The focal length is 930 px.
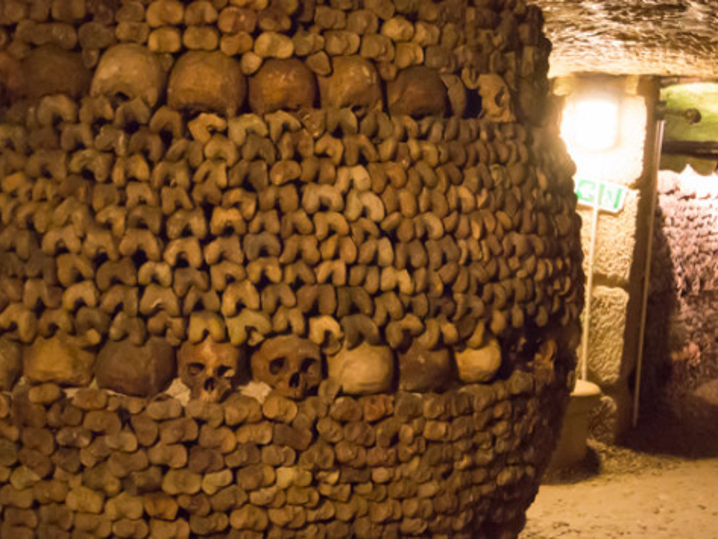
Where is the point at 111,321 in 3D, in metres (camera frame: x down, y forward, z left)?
(0.10, 1.74, 0.46)

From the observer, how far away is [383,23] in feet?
6.14

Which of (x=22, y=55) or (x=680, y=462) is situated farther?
(x=680, y=462)

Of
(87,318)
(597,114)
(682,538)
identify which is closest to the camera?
(87,318)

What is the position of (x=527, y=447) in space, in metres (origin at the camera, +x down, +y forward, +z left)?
(0.40, 2.09, -0.38)

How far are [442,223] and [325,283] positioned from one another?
270 mm

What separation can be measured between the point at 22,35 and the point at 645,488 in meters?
3.92

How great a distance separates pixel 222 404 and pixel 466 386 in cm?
53

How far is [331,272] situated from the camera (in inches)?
69.5

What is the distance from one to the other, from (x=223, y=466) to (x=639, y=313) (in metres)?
4.06

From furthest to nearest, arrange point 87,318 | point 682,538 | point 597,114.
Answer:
point 597,114, point 682,538, point 87,318

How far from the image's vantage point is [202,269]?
1.74 m

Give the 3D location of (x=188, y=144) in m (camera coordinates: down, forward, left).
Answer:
(-0.23, 1.74, 0.32)

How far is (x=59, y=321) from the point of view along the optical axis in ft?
5.70

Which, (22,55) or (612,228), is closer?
(22,55)

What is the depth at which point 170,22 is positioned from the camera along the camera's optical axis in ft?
5.78

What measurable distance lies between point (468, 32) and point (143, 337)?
0.92 meters

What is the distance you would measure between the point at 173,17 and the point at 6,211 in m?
0.48

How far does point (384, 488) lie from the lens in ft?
6.10

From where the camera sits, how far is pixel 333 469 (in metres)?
1.81

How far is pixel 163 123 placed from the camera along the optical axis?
175 centimetres

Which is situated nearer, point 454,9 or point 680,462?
point 454,9

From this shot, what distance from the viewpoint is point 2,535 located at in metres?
1.82
